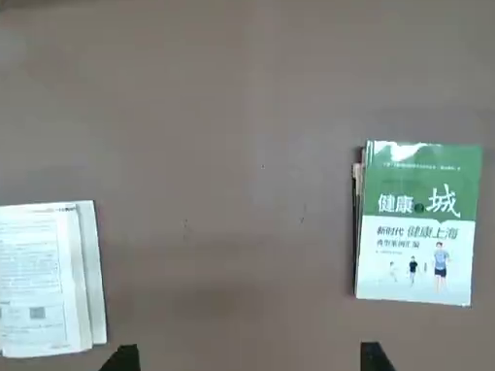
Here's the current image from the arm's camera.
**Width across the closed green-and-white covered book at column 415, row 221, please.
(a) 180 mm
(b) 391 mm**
a

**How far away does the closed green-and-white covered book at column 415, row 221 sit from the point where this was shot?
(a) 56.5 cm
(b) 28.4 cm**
a

